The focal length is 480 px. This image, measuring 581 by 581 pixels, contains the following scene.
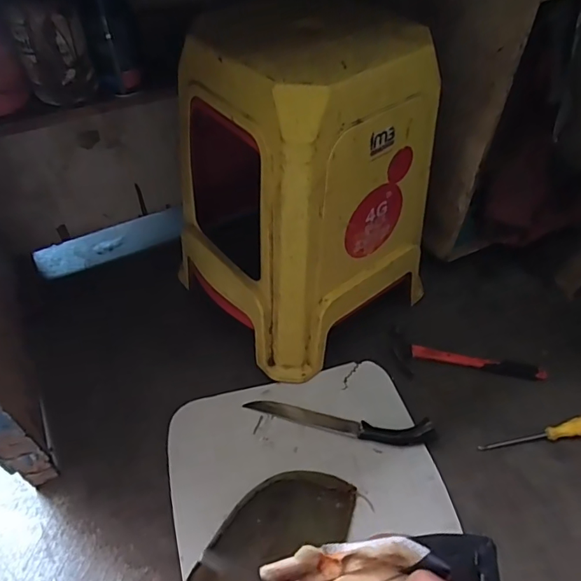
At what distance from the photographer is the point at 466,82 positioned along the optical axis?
689mm

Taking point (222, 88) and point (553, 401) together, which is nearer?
point (222, 88)

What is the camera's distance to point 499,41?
0.62 metres

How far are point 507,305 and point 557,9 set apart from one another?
20.17 inches

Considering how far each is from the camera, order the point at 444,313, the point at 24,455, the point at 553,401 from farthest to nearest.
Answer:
the point at 444,313, the point at 553,401, the point at 24,455

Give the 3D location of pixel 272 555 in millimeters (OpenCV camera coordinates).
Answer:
(-24, 352, 634)

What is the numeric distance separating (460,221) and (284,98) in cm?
45.8

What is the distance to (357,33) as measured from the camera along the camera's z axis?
59.3 cm

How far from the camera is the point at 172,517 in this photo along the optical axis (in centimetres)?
67.1

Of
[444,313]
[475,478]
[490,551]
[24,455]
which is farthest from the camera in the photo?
[444,313]

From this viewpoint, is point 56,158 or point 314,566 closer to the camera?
point 314,566

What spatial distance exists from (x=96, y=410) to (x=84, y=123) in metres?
0.50

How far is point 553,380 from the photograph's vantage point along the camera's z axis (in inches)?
32.12

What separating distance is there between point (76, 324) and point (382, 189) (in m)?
0.60

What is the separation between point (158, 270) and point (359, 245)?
1.535ft

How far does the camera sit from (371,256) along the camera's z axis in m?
0.73

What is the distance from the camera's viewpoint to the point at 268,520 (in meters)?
0.66

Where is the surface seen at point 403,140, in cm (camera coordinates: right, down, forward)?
(15.0, -19.9, 62.9)

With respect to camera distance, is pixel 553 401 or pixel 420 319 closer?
pixel 553 401

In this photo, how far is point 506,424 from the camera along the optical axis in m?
0.79

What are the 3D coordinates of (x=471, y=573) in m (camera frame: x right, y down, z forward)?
(0.115, 0.180, 0.303)

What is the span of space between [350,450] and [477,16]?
63.6 centimetres

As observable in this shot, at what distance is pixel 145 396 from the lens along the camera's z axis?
854 mm
